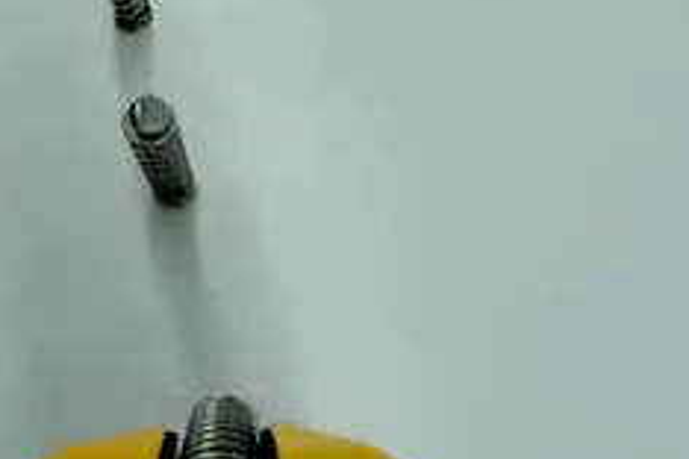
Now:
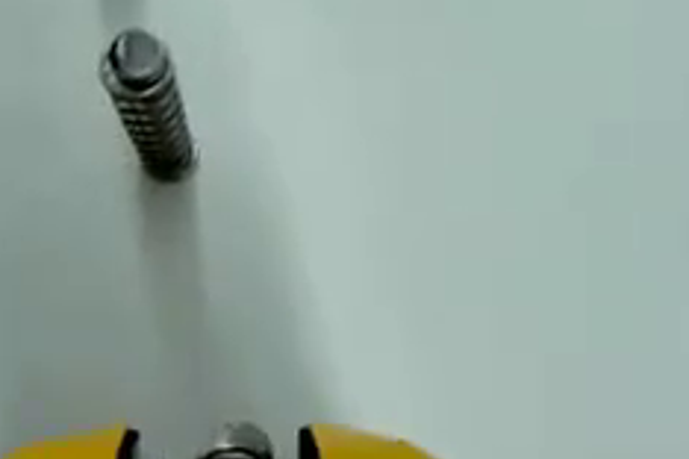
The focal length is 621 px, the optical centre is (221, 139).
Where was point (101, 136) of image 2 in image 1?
[118, 168]
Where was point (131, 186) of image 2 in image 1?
[145, 215]
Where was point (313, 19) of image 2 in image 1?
[297, 71]
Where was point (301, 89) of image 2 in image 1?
[287, 132]
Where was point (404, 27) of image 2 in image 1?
[376, 77]
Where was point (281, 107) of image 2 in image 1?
[269, 147]
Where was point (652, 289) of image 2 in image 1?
[595, 298]
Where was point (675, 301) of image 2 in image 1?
[618, 308]
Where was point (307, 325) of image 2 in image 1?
[290, 327]
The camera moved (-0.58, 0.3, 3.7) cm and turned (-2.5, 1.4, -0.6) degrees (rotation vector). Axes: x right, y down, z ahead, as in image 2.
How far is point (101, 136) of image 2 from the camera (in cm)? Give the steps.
Match in image 1: (118, 168)
Lens distortion: small
Without the rotation = (118, 168) rotated by (2.5, -1.4, 0.6) degrees = (102, 140)
Disparity in y = 140 - 136 = 4 px, too small to triangulate
Estimated depth ~ 18.2 cm
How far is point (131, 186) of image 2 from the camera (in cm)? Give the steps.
Match in image 1: (145, 215)
Lens distortion: small
Without the rotation = (145, 215) rotated by (2.5, -1.4, 0.6) degrees = (129, 187)
Disparity in x = 129 - 131 = -2 px, too small to triangulate
Estimated depth ~ 17.5 cm
